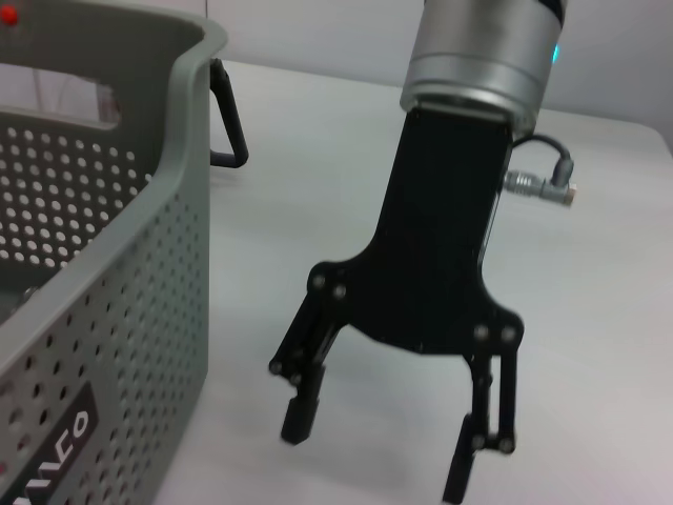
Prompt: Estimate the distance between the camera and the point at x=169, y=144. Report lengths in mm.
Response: The camera is 239 millimetres from the point at x=169, y=144.

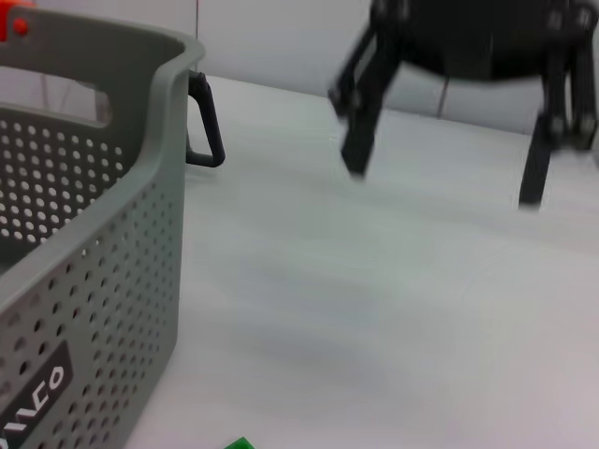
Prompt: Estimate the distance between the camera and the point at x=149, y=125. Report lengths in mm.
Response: The camera is 245 millimetres from the point at x=149, y=125.

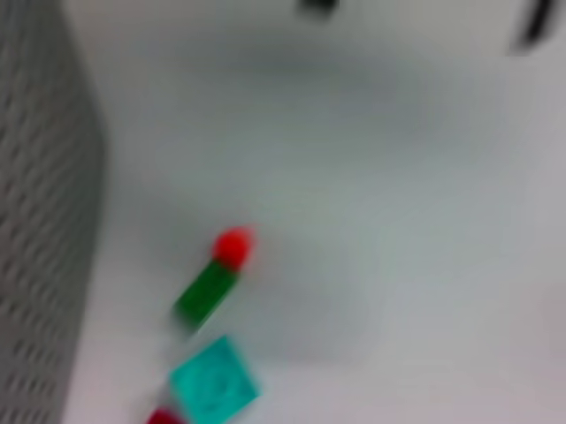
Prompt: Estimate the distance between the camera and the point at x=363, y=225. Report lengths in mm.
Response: The camera is 276 millimetres from the point at x=363, y=225.

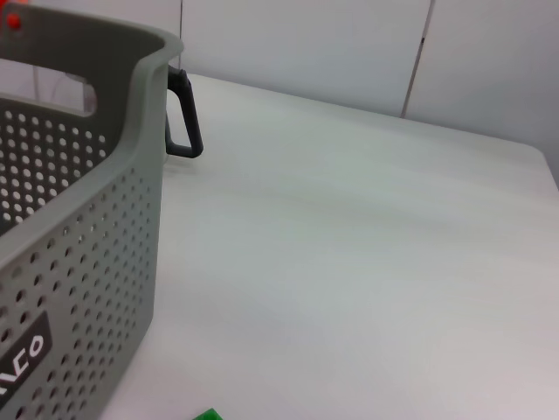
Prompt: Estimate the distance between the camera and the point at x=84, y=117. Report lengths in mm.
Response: The camera is 345 millimetres from the point at x=84, y=117.

